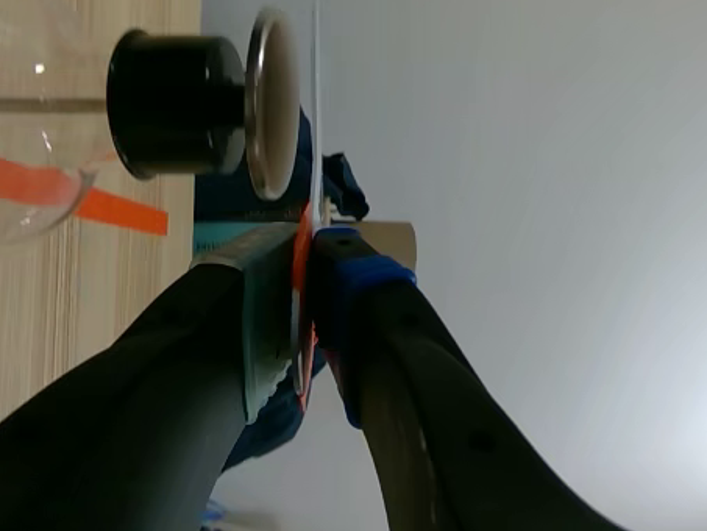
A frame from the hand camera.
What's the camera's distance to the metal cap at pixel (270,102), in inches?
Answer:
The distance from the camera to the metal cap at pixel (270,102) is 5.9 inches.
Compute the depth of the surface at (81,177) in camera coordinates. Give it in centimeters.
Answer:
From where the picture was taken, the surface at (81,177) is about 35.6 centimeters away.
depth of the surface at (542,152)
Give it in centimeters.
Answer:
The surface at (542,152) has a depth from the camera of 106.4 centimeters.
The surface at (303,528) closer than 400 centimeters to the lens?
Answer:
Yes
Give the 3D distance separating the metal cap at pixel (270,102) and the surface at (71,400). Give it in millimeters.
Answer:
The metal cap at pixel (270,102) and the surface at (71,400) sit about 99 millimeters from each other.
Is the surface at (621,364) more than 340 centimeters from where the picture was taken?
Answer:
No
